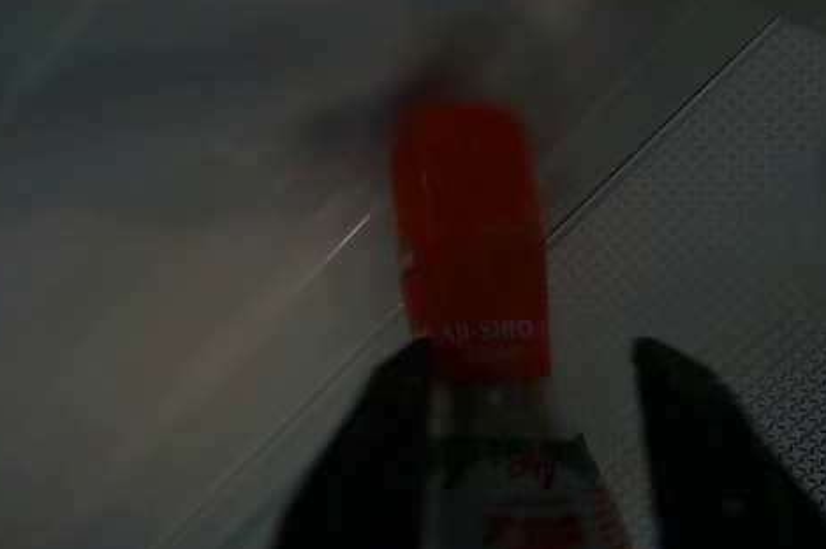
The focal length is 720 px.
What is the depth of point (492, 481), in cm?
10.2
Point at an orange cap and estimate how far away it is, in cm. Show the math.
Position in the image: (469, 213)
Opposite edges: (398, 247), (542, 237)
Apparent size = √((542 − 398)² + (247 − 237)²) = 144 px
True size ≈ 2.4 cm
Distance from the camera = focal length × true size / apparent size = 720 × 2.4 / 144 = 12.0 cm
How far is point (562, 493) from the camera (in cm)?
10.4
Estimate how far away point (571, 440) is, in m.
0.111
